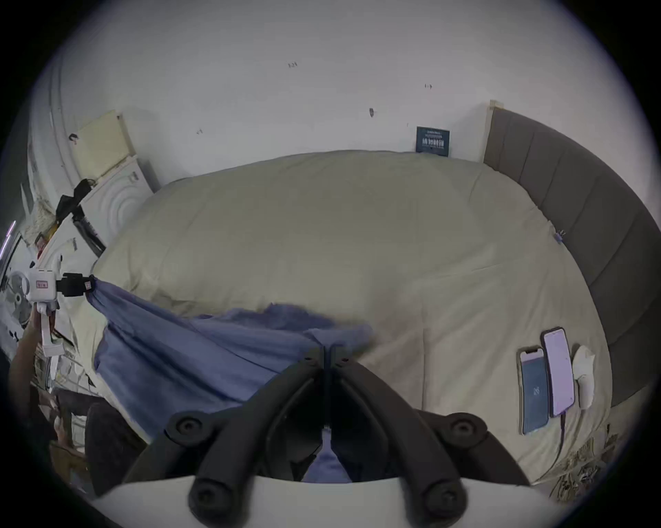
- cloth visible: 1
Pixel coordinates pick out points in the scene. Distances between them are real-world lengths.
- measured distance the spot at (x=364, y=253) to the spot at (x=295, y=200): 10.8 in
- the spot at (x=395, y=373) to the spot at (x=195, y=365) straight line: 10.0 in
